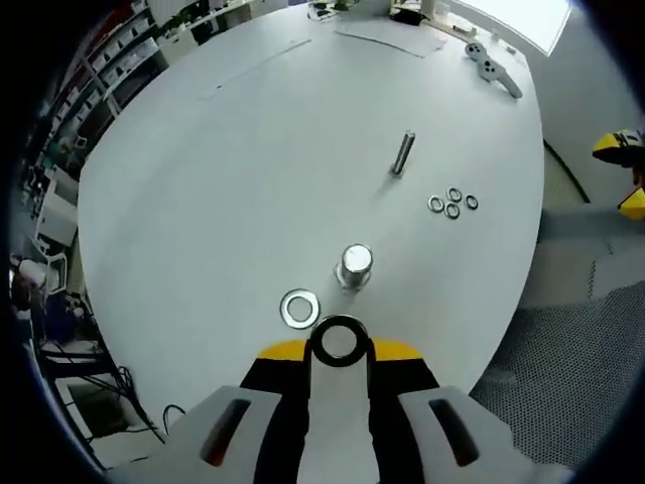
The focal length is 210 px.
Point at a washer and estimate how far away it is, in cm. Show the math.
Position in the image: (305, 294)
Endpoints: (300, 288), (300, 329)
Apparent size = 329 - 288 = 41 px
Physical size: about 3.7 cm
Distance = focal length * physical size / apparent size = 210 * 3.7 / 41 = 19.0 cm
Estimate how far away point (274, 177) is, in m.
0.216
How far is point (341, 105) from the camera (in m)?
0.245
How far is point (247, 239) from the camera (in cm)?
19.9
